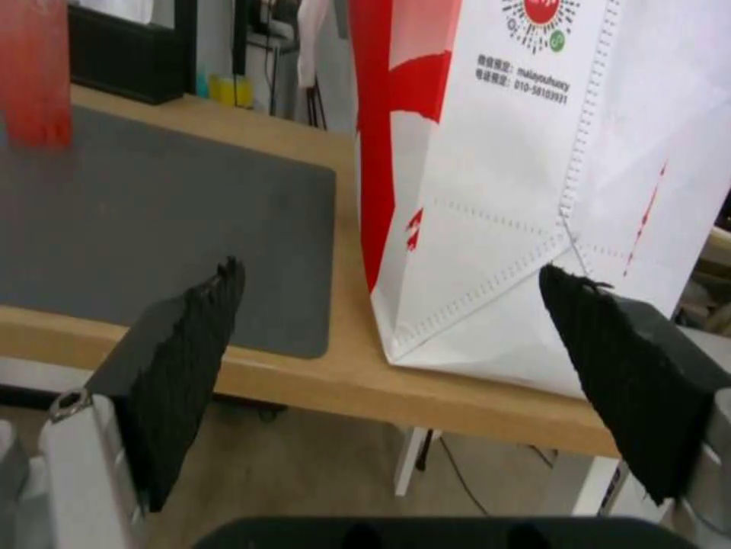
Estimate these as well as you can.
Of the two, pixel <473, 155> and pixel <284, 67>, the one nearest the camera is pixel <473, 155>.
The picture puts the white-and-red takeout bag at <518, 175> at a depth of 9 inches.
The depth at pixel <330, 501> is 44 inches.
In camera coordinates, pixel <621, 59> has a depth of 8 inches.
